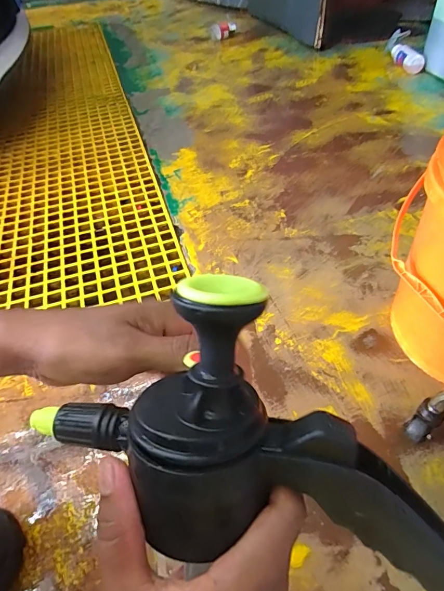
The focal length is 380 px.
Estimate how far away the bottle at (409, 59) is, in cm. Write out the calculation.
Endpoints: (391, 49), (423, 69)
True size: about 14.6 cm
Size in pixels = sqrt((423 - 391)^2 + (69 - 49)^2) = 38 px
Distance from the camera = focal length * true size / size in pixels = 380 * 14.6 / 38 = 146.0 cm
